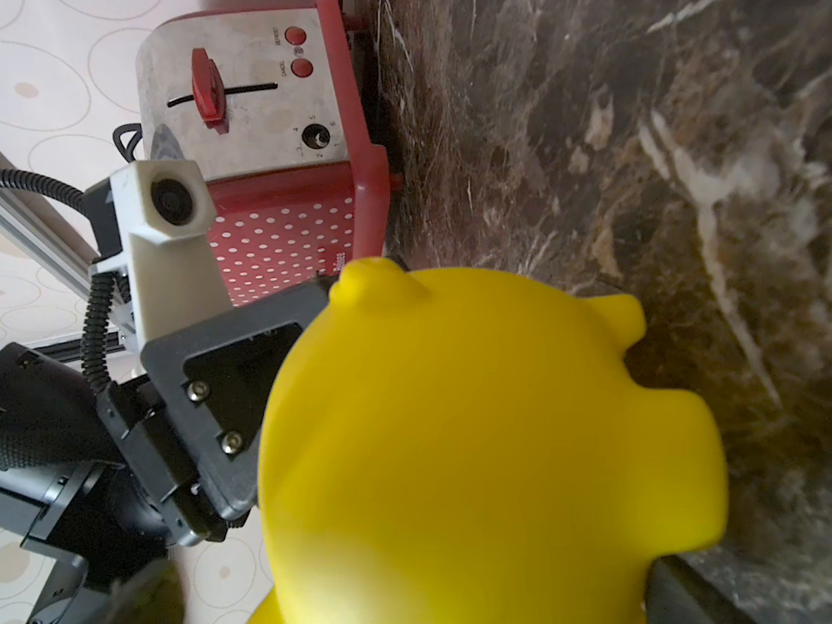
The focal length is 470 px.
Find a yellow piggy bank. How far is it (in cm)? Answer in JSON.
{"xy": [483, 483], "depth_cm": 8.8}
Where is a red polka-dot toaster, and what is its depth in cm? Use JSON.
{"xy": [248, 91], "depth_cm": 35.1}
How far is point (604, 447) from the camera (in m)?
0.09
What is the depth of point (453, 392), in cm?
9.5
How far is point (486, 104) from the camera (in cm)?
20.9
